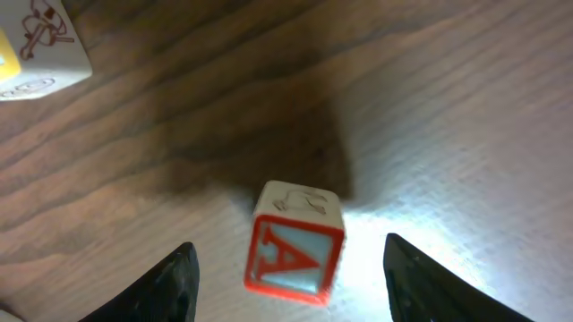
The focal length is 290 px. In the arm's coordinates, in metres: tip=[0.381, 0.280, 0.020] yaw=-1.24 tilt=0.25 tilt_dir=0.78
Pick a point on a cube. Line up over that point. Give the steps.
Cube: pixel (300, 234)
Where the gripper would land: (282, 266)
Error right in the image ≈ 0.005 m
Error up in the image ≈ 0.013 m
Image right, in the arm's axes = (cos(yaw), sin(yaw)) = (cos(-1.24), sin(-1.24)) = (0.325, -0.946)
Image up, in the arm's axes = (-sin(yaw), cos(yaw)) = (0.946, 0.325)
Move = error right · image right + error up · image up = 0.005 · (0.325, -0.946) + 0.013 · (0.946, 0.325) = (0.014, -0.001) m
Target = tip + move = (0.381, 0.280) + (0.014, -0.001) = (0.395, 0.279) m
Distance to move = √(0.014² + (-0.001)²) = 0.014 m
Lined up to begin with (within 0.02 m)? 0.014 < 0.02, so yes
